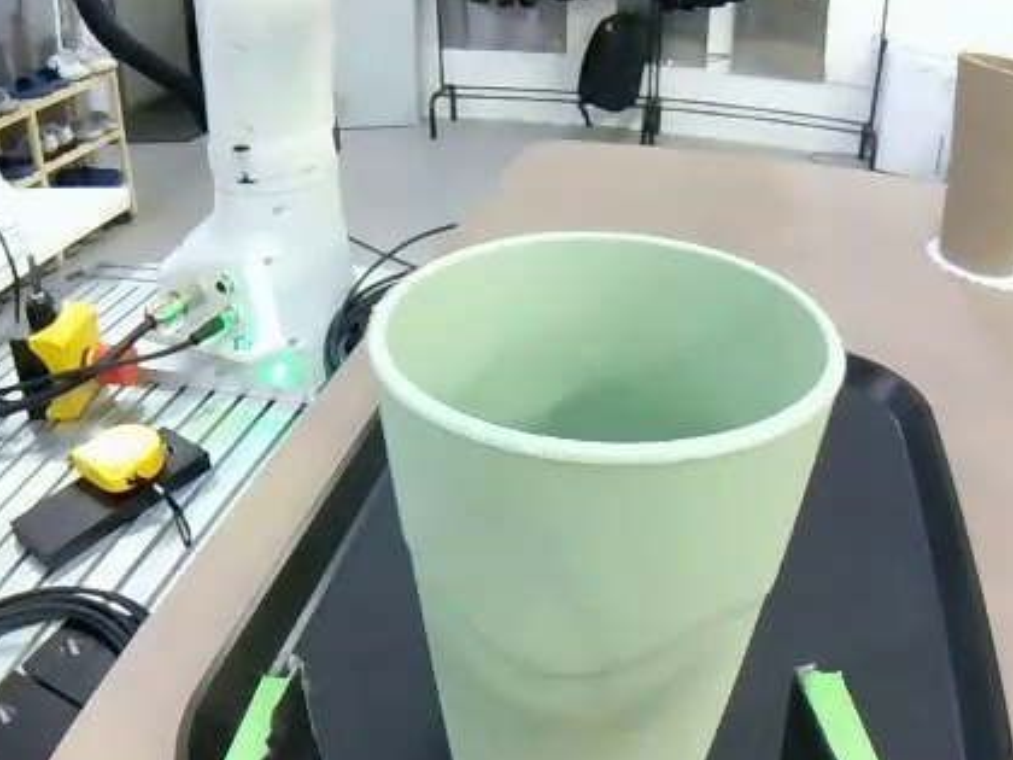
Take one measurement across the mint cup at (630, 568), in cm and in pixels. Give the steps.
Actual span ~ 7.3 cm
Edges: (396, 491), (758, 610)
Apparent span = sqrt((758 - 396)**2 + (610 - 491)**2) = 381 px
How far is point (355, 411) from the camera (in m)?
0.426
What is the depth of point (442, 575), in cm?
15.8
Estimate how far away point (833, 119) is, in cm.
380.3
